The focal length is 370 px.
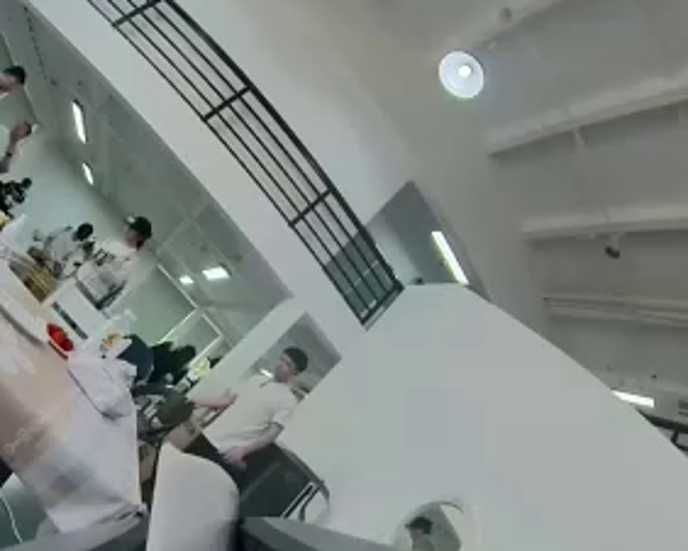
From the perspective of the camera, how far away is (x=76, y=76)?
11.801 ft

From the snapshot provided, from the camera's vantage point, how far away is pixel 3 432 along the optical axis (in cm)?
30.0

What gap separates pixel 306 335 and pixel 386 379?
1.215 metres

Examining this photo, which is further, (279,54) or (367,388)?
(279,54)

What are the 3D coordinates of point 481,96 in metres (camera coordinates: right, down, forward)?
(1.750, -2.166, 4.590)

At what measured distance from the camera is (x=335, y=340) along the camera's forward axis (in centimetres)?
435.2

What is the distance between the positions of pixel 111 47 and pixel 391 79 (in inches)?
131.99

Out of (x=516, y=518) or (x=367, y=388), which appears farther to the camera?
(x=367, y=388)

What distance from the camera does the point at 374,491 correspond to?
8.108ft

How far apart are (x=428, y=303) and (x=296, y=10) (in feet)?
12.924

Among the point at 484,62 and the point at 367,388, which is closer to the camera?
the point at 367,388

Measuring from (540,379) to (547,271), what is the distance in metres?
3.663

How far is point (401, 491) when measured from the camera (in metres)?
2.381

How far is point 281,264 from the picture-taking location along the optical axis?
13.237 feet

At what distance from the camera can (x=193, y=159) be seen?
358.5 centimetres

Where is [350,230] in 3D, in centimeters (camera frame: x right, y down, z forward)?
(8.0, -55.1, 468.9)

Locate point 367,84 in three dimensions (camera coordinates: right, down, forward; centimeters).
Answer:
(40.5, -250.2, 488.9)

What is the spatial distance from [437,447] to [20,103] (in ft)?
22.124

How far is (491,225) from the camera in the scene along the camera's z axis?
559.8 centimetres

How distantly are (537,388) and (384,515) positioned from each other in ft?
4.567

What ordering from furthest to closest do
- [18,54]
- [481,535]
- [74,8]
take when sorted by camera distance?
[18,54], [74,8], [481,535]

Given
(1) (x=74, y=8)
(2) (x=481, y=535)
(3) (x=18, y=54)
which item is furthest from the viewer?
(3) (x=18, y=54)

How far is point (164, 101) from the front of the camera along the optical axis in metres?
3.473
